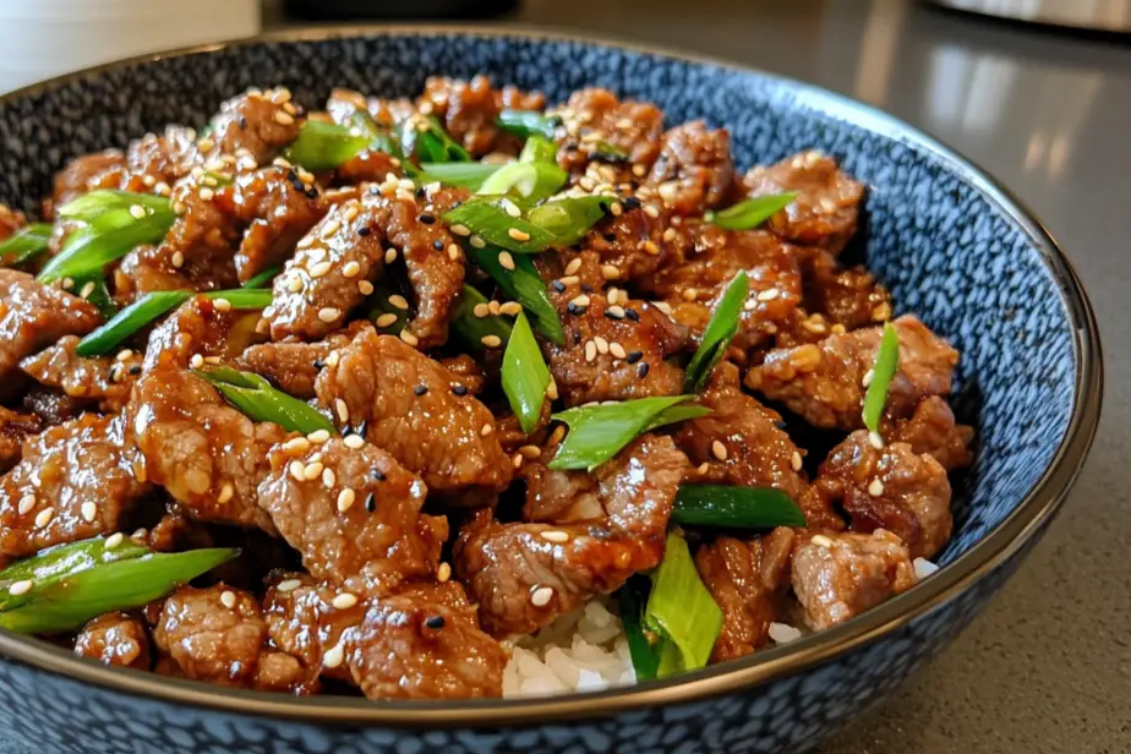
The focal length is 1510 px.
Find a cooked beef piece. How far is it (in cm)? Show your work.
Position in the image: (388, 638)
Edge pixels: (266, 615), (503, 664)
Apparent size = sqrt((503 - 266)**2 + (664 - 615)**2) = 242 px
Physical size ~ 3.5 cm
Distance = focal length * physical size / apparent size = 1510 * 3.5 / 242 = 21.8 cm
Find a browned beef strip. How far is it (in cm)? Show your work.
Position in the image: (571, 537)
Edge pixels: (476, 600), (686, 462)
Apparent size = sqrt((686 - 476)**2 + (600 - 462)**2) = 251 px
Physical size ~ 3.8 cm
Distance = focal length * physical size / apparent size = 1510 * 3.8 / 251 = 22.9 cm
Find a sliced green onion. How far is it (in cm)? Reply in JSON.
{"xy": [98, 590], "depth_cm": 23.2}
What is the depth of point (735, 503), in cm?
24.5
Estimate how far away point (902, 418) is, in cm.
26.9
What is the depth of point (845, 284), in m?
0.313
